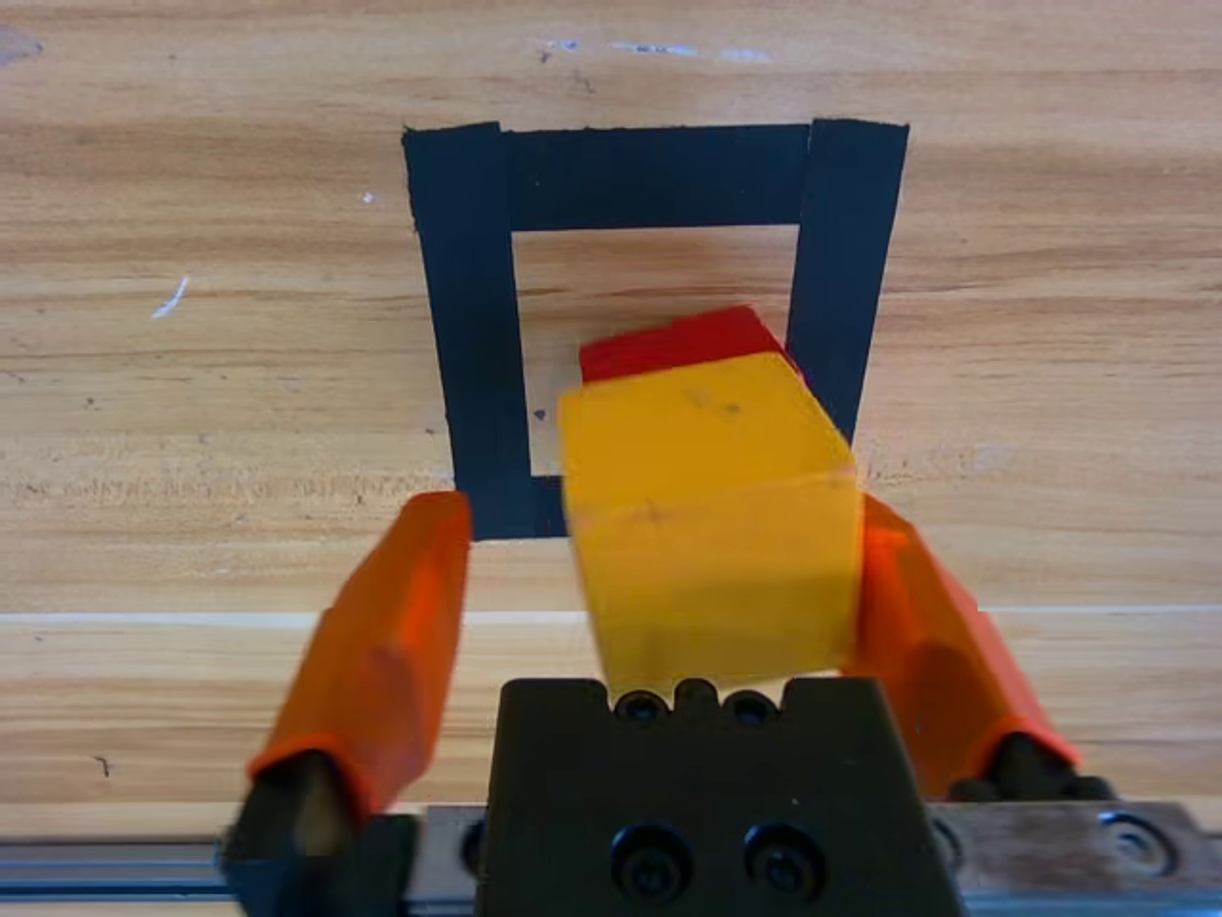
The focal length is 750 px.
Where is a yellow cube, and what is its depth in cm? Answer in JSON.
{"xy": [753, 497], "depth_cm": 10.8}
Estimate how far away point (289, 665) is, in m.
0.233
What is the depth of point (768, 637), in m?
0.122
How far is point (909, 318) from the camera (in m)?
0.172
